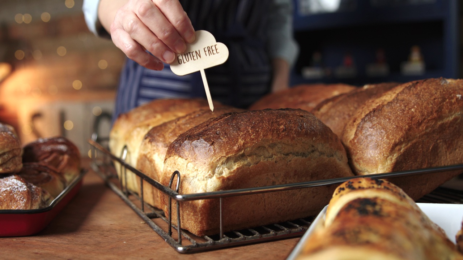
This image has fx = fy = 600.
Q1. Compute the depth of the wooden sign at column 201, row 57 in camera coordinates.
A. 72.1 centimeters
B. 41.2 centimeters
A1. A

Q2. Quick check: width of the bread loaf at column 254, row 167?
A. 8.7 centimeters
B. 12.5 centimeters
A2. B

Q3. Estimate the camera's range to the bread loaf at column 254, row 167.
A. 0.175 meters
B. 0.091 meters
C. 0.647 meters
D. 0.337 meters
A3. C

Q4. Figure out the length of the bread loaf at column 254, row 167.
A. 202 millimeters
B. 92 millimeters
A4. A

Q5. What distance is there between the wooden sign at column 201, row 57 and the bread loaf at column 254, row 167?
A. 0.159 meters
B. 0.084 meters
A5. A

